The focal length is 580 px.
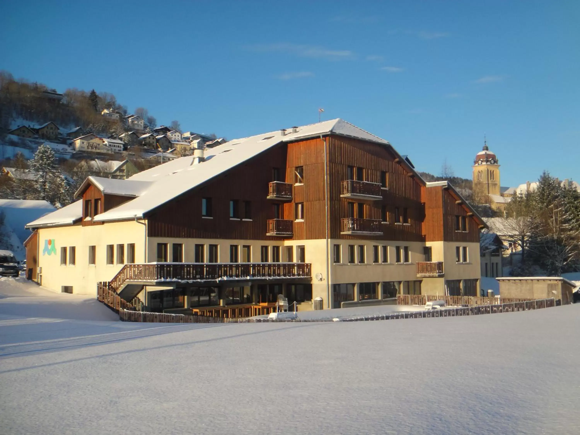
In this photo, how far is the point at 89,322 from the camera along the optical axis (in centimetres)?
2233

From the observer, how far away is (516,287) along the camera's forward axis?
3775 cm

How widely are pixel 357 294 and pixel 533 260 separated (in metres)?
44.2

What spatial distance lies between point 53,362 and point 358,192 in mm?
26930

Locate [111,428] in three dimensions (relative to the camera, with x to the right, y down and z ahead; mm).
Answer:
(-2418, 2864, 7875)

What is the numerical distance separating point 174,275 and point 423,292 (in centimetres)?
2161

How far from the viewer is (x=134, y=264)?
28906 millimetres

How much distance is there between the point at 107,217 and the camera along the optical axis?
32219 millimetres

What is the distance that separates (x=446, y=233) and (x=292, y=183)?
535 inches

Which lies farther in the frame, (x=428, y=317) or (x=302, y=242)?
(x=302, y=242)

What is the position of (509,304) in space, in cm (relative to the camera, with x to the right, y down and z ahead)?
(1159, 462, 3062)

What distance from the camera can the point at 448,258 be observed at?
4403 cm

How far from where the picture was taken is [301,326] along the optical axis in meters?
21.5

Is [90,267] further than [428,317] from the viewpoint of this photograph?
Yes

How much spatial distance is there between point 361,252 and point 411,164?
26210 millimetres

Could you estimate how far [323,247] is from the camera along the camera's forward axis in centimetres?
3625

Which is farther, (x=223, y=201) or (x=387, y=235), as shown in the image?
(x=387, y=235)

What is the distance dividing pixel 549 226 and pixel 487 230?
8.68 m

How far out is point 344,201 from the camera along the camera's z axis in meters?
37.5

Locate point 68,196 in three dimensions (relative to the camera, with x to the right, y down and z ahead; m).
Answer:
(-29.29, -2.78, 76.88)

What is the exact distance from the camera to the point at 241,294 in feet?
113

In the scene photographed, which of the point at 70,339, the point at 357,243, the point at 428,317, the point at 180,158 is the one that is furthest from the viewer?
the point at 180,158

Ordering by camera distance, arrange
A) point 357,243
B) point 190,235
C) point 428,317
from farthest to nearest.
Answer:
point 357,243, point 190,235, point 428,317
